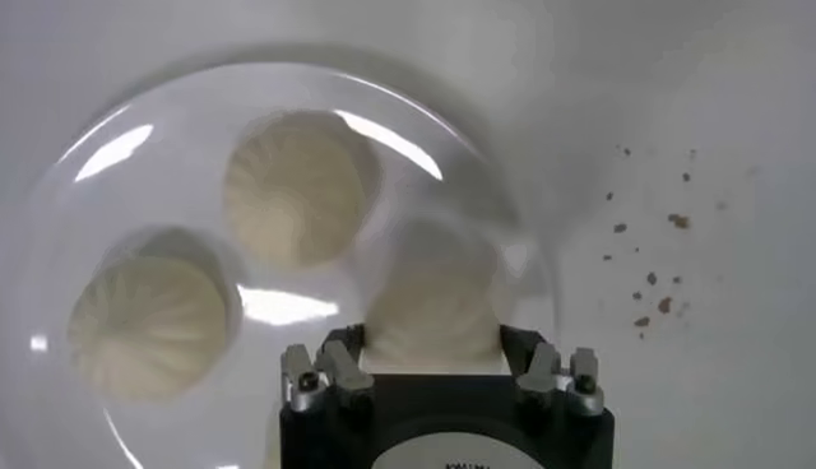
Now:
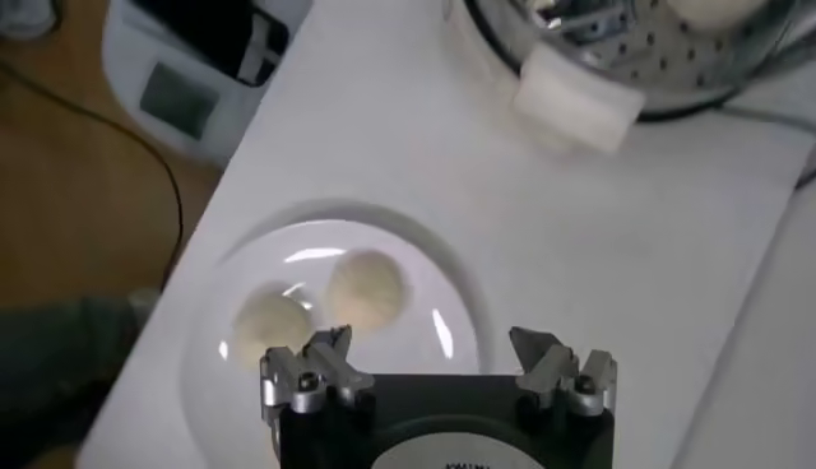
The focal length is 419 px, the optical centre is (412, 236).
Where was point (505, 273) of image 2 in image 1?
[530, 90]
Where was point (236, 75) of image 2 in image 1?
hidden
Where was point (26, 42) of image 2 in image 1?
out of view
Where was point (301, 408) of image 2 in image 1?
on the gripper
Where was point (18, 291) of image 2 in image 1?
out of view
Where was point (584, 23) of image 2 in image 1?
out of view
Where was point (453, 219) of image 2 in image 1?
[412, 27]
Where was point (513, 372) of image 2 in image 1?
[592, 252]
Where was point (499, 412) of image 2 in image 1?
on the gripper
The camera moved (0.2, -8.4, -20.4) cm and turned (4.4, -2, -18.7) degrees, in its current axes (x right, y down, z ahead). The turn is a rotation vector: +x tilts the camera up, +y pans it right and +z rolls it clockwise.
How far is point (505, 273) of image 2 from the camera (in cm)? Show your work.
Match in image 1: (530, 90)
Lens distortion: small
With the camera's turn undone = (530, 90) rotated by (-4.4, 2, 18.7) degrees = (579, 170)
Parallax in y = 170 - 273 = -103 px
Pixels from centre = 170 - 236 = -66 px
Depth = (focal length * move down - pixels from centre * move ahead) / parallax = (419 * (-8.4) - (-66) * (-20.4)) / (-103) = (-3519.6 - 1346.4) / (-103) = -4866 / (-103) = 47.2 cm
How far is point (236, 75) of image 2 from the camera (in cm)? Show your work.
Match in image 1: hidden, so can't triangulate
Depth by eye: about 96.0 cm
